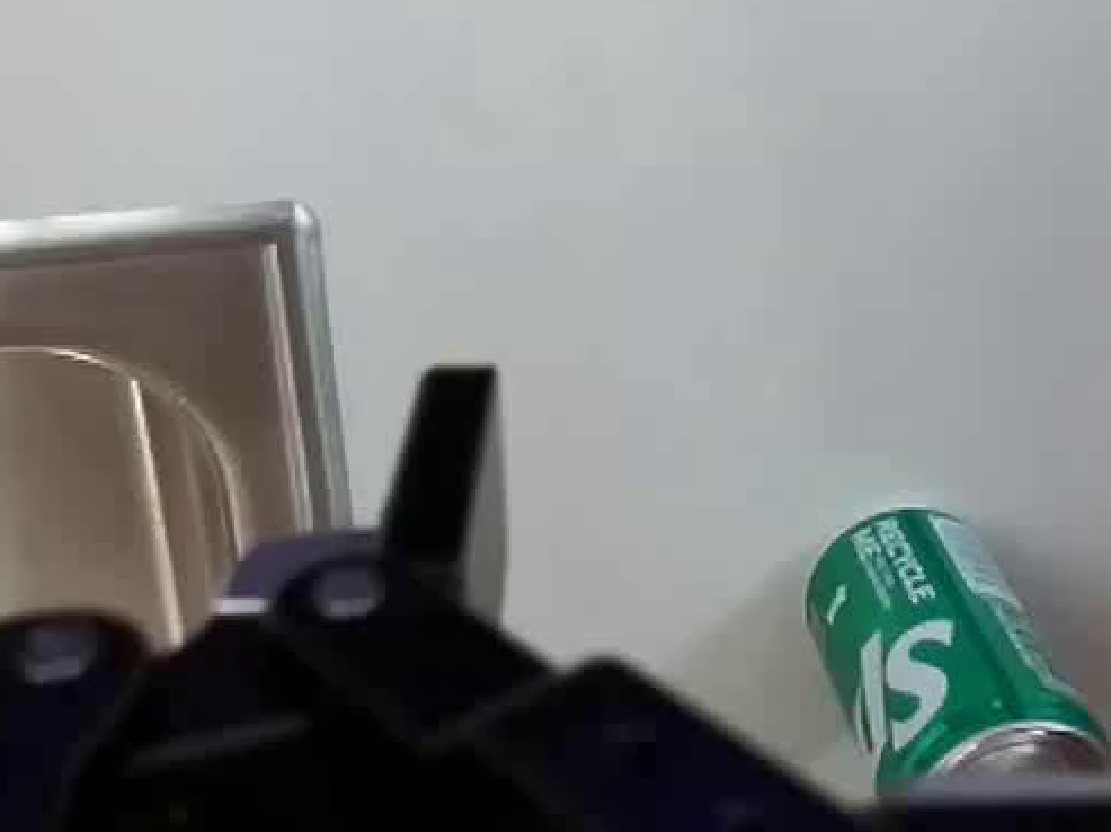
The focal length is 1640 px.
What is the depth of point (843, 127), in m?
0.432
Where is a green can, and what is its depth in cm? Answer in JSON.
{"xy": [947, 639], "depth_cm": 41.8}
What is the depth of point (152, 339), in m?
0.428
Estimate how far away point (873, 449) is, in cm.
46.8
